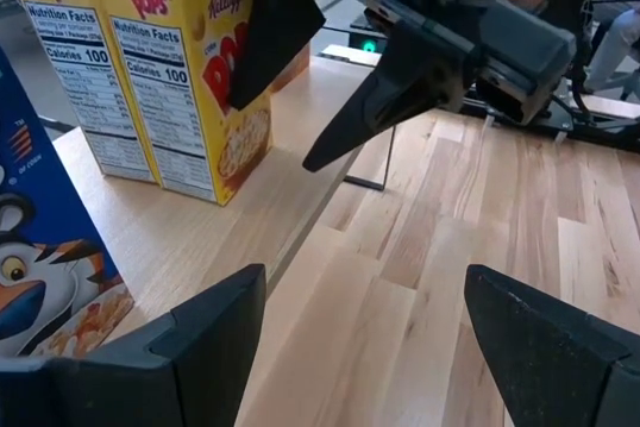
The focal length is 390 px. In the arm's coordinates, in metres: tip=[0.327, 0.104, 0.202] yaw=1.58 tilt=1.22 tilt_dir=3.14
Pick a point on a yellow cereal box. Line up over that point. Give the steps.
Yellow cereal box: pixel (69, 22)
Spot straight below the gripper: below the picture
Error right in the picture: about -0.131 m
Error up in the picture: about 0.117 m
Picture right, in the arm's axes = (cos(yaw), sin(yaw)) = (cos(1.58), sin(1.58)) = (-0.009, 1.000)
Picture up, in the arm's axes = (-sin(yaw), cos(yaw)) = (-1.000, -0.009)
Move = error right * picture right + error up * picture up = -0.131 * (-0.009, 1.000) + 0.117 * (-1.000, -0.009) = (-0.116, -0.132) m
New position = tip + move = (0.327, 0.104) + (-0.116, -0.132) = (0.211, -0.028) m
Length of the move = sqrt((-0.116)^2 + (-0.132)^2) = 0.176 m
Lined up to begin with (within 0.02 m)? 0.176 >= 0.02, so no
